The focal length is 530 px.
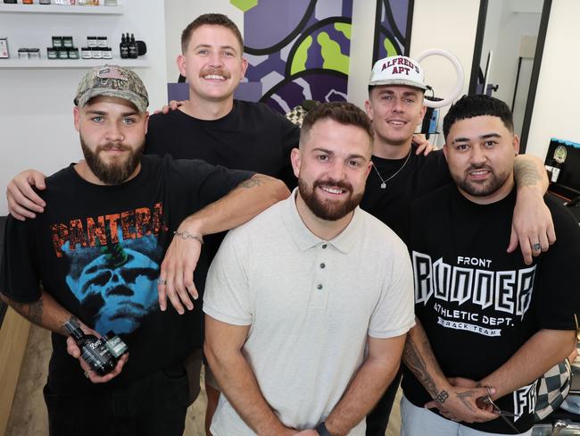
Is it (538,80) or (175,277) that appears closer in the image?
(175,277)

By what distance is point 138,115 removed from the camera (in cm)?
171

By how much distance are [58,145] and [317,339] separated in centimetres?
356

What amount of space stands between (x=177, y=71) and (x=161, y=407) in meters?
4.31

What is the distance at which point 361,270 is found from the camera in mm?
1508

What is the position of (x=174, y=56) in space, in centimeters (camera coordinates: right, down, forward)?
(-118, -164, 539)

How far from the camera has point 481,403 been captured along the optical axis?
5.66 ft

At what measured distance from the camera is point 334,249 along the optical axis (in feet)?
4.95

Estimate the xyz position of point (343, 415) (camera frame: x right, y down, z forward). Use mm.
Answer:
(158, 589, 1575)

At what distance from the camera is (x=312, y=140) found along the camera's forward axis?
4.98 ft

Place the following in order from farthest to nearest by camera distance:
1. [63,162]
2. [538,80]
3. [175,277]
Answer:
[63,162], [538,80], [175,277]

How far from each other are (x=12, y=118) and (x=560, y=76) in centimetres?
407

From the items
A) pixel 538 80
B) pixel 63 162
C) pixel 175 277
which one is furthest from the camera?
pixel 63 162

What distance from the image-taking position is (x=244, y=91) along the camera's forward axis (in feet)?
19.1

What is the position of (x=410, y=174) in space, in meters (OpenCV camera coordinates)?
(0.48, -0.17, 2.12)

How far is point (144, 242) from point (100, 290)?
0.21 m

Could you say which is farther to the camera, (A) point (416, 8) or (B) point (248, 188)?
(A) point (416, 8)

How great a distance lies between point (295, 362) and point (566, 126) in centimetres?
299

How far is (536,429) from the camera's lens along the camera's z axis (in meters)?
2.11

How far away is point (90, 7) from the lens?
3.86 m

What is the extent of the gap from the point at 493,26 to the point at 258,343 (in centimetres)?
348

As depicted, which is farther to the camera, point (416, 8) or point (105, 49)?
point (416, 8)

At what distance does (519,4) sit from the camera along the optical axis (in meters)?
3.76
